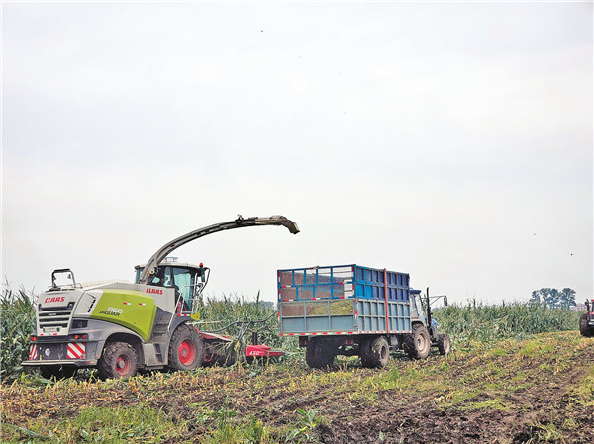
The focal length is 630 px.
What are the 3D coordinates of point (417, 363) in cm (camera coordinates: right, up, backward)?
(351, -413, -1844)

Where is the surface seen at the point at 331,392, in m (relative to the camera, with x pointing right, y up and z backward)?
(0.67, -3.33, -12.38)

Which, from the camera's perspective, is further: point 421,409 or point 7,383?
point 7,383

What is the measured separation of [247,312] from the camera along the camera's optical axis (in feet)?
73.2

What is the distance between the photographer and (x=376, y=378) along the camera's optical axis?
14344mm

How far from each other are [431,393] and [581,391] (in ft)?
8.88

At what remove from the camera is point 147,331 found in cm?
1570

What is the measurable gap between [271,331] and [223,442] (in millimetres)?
13082

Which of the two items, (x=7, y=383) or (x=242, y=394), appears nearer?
(x=242, y=394)

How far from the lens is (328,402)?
11.1 m

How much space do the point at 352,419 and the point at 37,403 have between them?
236 inches

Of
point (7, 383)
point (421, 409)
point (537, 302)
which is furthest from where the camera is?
point (537, 302)

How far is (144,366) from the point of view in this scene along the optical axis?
15.4m

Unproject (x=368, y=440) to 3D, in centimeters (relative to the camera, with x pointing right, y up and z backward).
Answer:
(94, -288, -832)

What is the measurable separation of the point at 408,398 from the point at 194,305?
7.82 meters

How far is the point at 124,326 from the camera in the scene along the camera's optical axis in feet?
49.5

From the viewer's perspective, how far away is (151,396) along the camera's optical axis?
12.3m

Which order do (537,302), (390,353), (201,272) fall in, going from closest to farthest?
(201,272), (390,353), (537,302)

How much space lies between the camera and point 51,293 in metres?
14.8

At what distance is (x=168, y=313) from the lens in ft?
54.0

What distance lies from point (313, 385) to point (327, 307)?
144 inches

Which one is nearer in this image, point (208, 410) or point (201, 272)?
point (208, 410)

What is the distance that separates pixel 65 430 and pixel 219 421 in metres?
2.12
